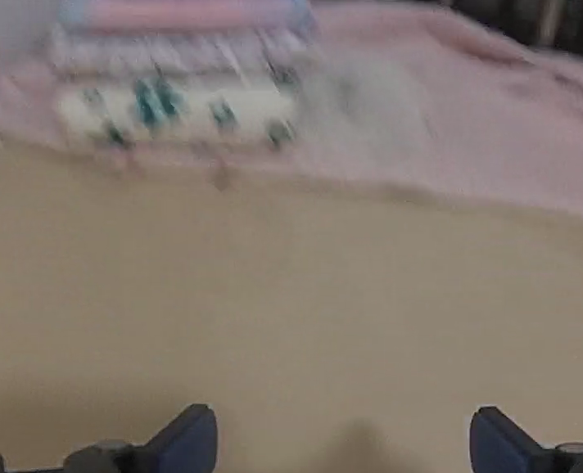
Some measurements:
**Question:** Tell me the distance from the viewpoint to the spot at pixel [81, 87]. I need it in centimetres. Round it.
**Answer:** 37

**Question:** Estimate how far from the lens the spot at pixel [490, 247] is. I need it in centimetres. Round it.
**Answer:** 37

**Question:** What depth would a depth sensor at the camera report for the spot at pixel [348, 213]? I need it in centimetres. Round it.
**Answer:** 38

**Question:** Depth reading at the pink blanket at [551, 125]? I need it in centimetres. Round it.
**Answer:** 52

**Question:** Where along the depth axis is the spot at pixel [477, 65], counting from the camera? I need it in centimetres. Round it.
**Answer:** 60

